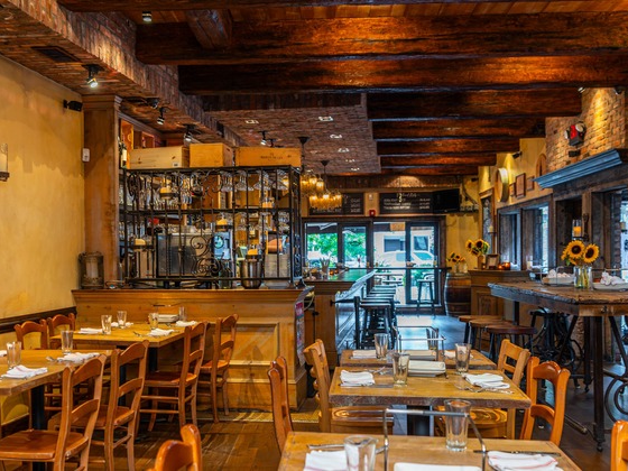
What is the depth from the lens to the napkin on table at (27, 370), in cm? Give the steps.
Opposite edges: (5, 372), (47, 372)
Physical size parallel to the image plane: about 22.3 cm
Apparent size = 47 - 5 = 42 px
Focal length: about 650 px
Distance from the camera = focal length * physical size / apparent size = 650 * 22.3 / 42 = 345.1 cm
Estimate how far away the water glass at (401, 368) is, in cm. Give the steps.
Opposite edges: (400, 351), (400, 385)
Physical size parallel to the image plane: about 16.6 cm
Apparent size = 385 - 351 = 34 px
Distance from the camera = focal length * physical size / apparent size = 650 * 16.6 / 34 = 317.4 cm
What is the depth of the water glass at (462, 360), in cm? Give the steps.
Opposite edges: (462, 343), (462, 374)
Physical size parallel to the image plane: about 15.9 cm
Apparent size = 374 - 343 = 31 px
Distance from the camera = focal length * physical size / apparent size = 650 * 15.9 / 31 = 333.4 cm
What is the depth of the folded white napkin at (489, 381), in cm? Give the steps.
Opposite edges: (465, 380), (508, 383)
Physical size parallel to the image plane: about 20.6 cm
Apparent size = sqrt((508 - 465)^2 + (383 - 380)^2) = 43 px
Distance from the camera = focal length * physical size / apparent size = 650 * 20.6 / 43 = 311.4 cm
